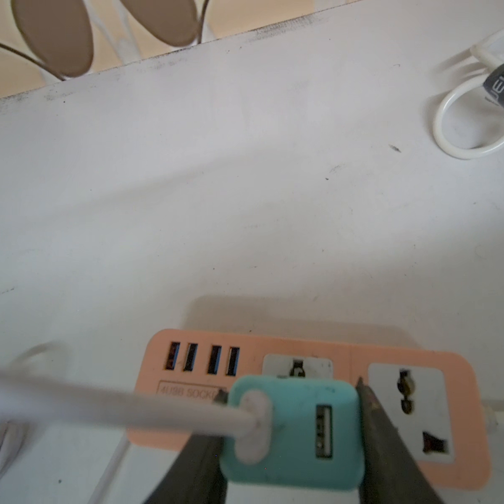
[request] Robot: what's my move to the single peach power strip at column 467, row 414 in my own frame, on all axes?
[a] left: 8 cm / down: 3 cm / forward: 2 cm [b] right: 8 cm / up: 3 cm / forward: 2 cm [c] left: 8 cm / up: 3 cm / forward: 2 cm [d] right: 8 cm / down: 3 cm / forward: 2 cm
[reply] d
